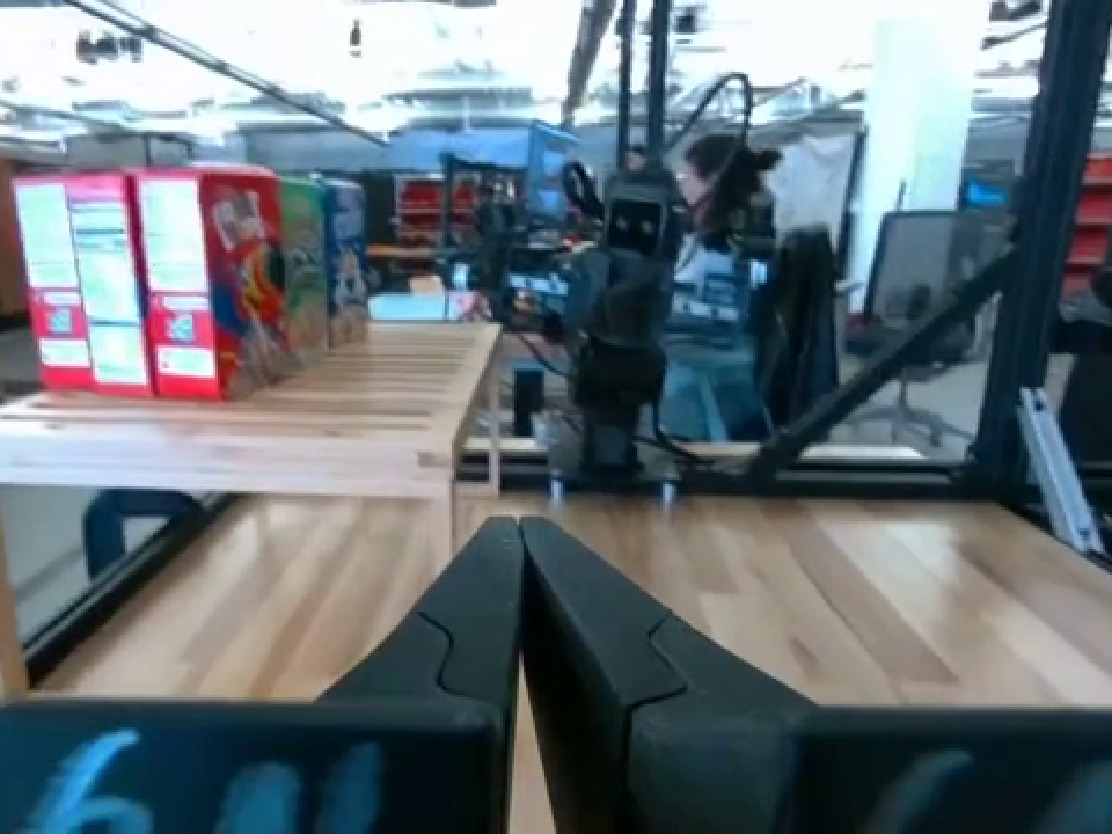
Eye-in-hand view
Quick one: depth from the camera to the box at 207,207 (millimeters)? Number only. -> 379
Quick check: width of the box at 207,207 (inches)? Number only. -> 3.1
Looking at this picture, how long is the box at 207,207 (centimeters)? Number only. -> 11.8
